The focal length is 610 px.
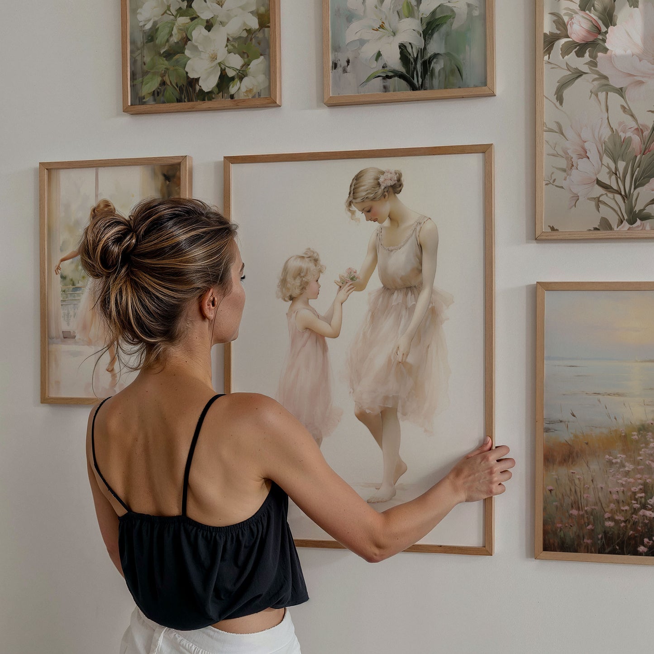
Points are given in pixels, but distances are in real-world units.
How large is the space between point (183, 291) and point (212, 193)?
1.47 feet

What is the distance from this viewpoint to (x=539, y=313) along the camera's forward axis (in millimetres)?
1151

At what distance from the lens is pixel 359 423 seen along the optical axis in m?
1.22

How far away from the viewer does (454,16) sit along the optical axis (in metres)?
1.16

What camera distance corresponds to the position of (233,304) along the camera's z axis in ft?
3.16

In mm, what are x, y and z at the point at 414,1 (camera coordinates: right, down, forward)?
(168, -622, 1172)

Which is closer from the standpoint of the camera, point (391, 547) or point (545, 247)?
point (391, 547)

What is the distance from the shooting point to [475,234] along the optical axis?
1174 millimetres

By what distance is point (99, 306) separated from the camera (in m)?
0.92

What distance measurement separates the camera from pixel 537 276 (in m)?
1.17

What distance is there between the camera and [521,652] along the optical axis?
1193 mm

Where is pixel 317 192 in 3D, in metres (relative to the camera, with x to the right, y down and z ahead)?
(-0.02, -0.27, 1.23)

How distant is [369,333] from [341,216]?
0.24 meters

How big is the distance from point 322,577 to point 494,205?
822mm

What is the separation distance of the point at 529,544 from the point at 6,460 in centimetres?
112

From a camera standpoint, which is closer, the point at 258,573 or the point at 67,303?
the point at 258,573

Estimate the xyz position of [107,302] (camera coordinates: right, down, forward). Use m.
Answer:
(-0.32, -0.04, 0.89)

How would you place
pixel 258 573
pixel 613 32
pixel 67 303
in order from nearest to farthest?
pixel 258 573 < pixel 613 32 < pixel 67 303

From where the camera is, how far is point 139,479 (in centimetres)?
92

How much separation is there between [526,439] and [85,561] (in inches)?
38.2

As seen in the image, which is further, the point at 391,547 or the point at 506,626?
the point at 506,626

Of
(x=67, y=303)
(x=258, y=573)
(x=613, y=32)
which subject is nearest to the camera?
(x=258, y=573)

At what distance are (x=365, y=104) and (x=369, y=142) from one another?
0.24ft
